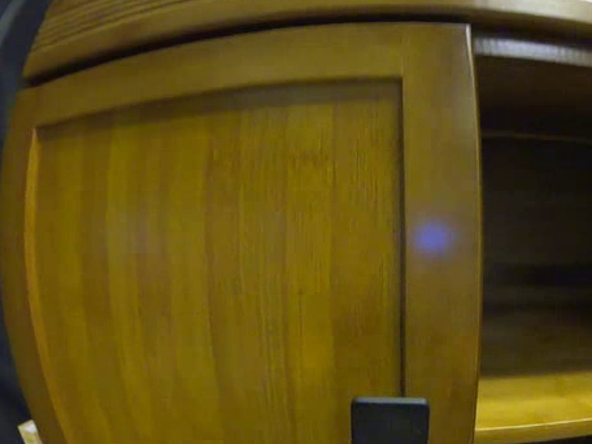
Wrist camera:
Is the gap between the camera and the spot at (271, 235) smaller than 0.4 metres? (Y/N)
Y
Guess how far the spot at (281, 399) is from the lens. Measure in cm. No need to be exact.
Approximately 19 centimetres
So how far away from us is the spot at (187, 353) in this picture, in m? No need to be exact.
Approximately 0.20 metres
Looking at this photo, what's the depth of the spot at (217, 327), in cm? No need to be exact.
Approximately 20 centimetres
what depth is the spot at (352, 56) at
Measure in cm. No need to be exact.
Approximately 18 centimetres
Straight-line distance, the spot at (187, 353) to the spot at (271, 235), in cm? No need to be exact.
Approximately 8 centimetres
